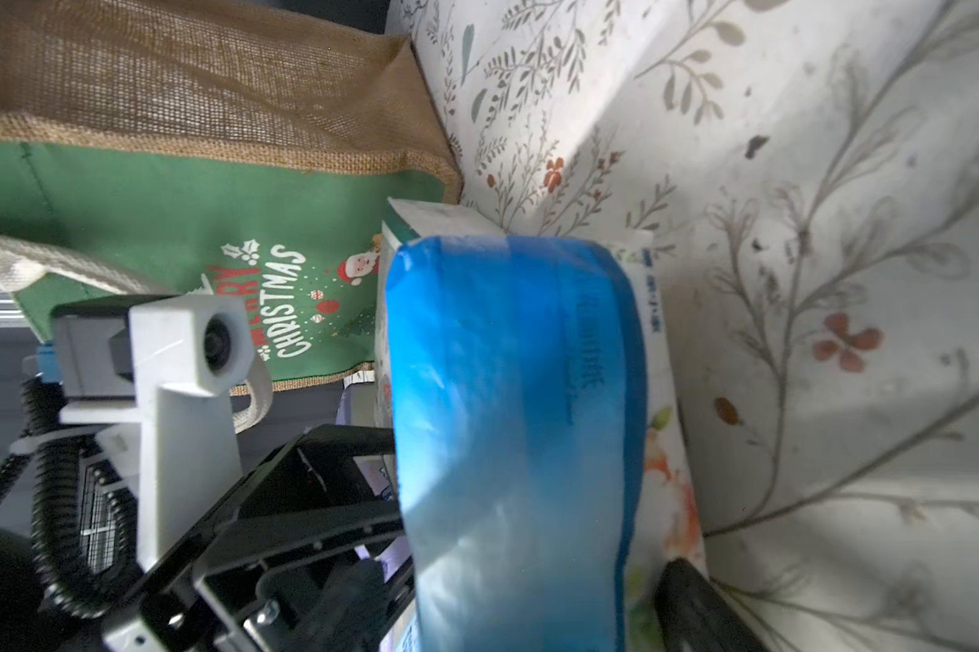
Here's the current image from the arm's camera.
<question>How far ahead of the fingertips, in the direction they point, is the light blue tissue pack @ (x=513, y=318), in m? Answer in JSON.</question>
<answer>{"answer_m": 0.010}</answer>
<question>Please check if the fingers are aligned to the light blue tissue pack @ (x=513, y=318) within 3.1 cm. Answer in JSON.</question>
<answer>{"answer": false}</answer>
